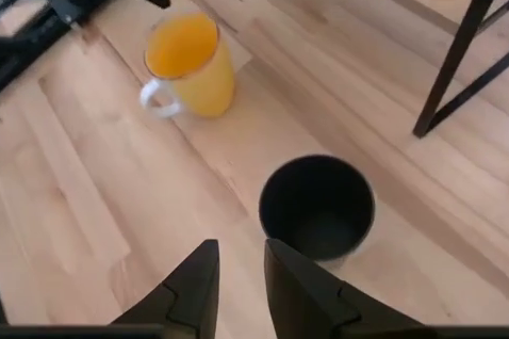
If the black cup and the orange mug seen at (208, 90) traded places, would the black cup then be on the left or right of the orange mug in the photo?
Left
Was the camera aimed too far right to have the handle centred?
Yes
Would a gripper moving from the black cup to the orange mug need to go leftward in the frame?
Yes
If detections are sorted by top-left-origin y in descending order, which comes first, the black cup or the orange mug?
The black cup
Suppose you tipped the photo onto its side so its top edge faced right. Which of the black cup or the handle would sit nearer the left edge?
The black cup
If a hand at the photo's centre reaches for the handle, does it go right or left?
Left
